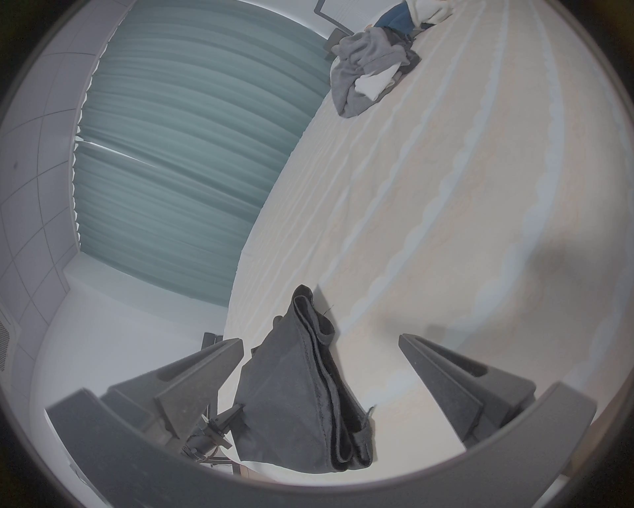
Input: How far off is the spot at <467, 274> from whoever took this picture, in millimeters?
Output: Close to 90 millimeters.
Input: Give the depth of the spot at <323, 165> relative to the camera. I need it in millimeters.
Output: Roughly 398 millimeters.
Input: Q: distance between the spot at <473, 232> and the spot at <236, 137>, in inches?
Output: 65.4 inches
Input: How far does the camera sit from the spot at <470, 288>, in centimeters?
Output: About 8.6 centimeters.
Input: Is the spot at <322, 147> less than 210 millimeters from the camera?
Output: no
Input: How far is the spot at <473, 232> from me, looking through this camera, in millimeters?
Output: Close to 93 millimeters.
